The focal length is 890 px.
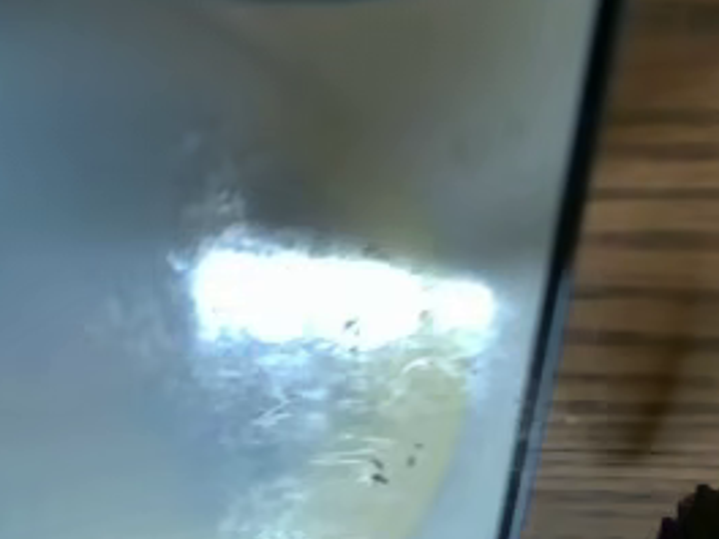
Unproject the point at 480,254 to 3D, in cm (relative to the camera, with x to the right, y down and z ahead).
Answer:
(1.1, -0.2, 9.1)

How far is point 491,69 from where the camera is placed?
80 mm

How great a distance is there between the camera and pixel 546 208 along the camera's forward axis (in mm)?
89

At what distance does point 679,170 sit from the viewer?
91 mm

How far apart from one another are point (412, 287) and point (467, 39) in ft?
0.09

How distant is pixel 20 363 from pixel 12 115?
0.03 meters

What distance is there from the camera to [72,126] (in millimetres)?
77

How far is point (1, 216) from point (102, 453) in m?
0.03

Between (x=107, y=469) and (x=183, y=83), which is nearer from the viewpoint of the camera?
(x=183, y=83)

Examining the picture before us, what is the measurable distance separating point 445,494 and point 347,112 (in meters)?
0.05

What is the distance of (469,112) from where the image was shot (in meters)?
0.08

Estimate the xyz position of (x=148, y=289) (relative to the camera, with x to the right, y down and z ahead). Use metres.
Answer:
(-0.021, 0.002, 0.088)

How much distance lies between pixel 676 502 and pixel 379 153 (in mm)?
63

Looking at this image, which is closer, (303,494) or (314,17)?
(314,17)

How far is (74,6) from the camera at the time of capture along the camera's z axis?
0.07 m

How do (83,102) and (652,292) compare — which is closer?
(83,102)

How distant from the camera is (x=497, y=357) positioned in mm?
99

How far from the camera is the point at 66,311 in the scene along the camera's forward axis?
0.292 feet

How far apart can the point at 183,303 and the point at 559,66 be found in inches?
1.64

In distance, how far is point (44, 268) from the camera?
0.281 ft

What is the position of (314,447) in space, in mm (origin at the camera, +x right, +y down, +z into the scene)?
(-5, 20, 103)
